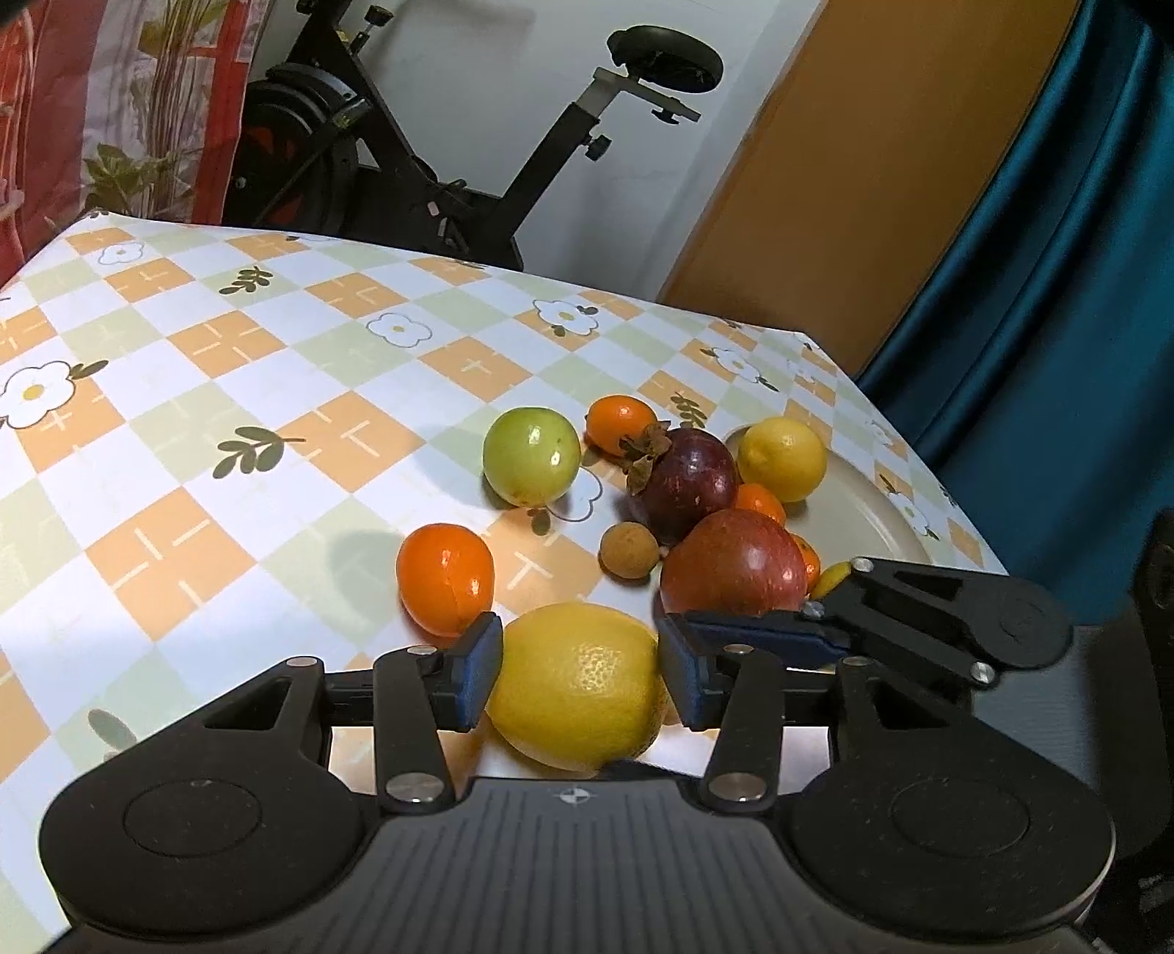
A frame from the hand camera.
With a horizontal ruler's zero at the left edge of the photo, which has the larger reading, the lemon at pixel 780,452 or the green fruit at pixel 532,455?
the lemon
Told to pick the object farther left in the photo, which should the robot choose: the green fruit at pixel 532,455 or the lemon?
the green fruit
